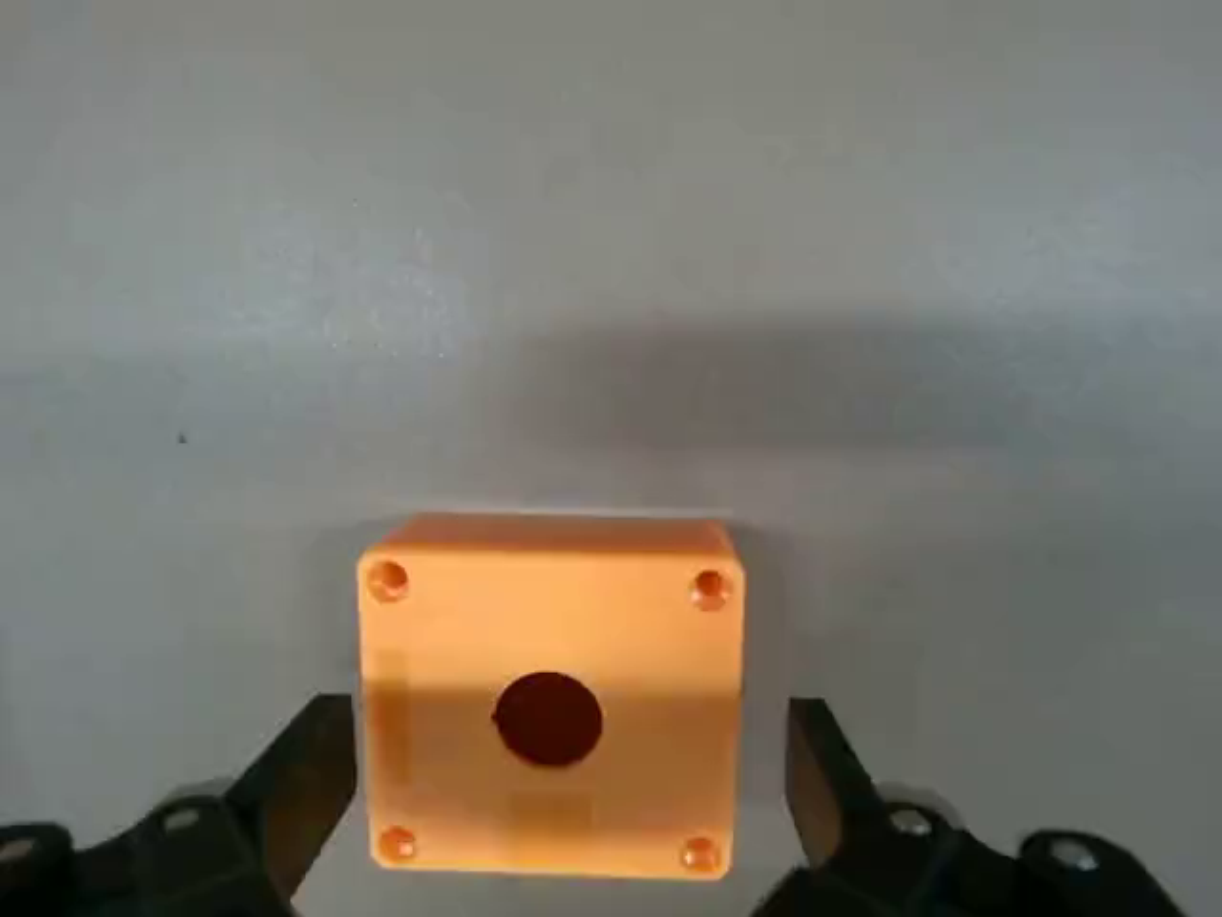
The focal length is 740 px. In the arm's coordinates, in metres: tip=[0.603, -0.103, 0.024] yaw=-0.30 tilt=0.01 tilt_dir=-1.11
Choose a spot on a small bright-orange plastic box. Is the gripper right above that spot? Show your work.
Small bright-orange plastic box: at (650, 767)
Spot straight below the gripper: (575, 709)
Gap right in the image ≈ 0.016 m
Gap up in the image ≈ -0.010 m
Image right, in the arm's axes = (cos(yaw), sin(yaw)) = (cos(-0.30), sin(-0.30)) = (0.955, -0.296)
Image up, in the arm's axes = (-sin(yaw), cos(yaw)) = (0.296, 0.955)
Move = gap right × image right + gap up × image up = 0.016 × (0.955, -0.296) + (-0.010) × (0.296, 0.955) = (0.012, -0.014) m
Target = tip + move = (0.603, -0.103) + (0.012, -0.014) = (0.615, -0.117) m
Distance to move = √(0.012² + (-0.014)²) = 0.018 m
Lined up (within 0.02 m)? 0.018 < 0.02, so yes
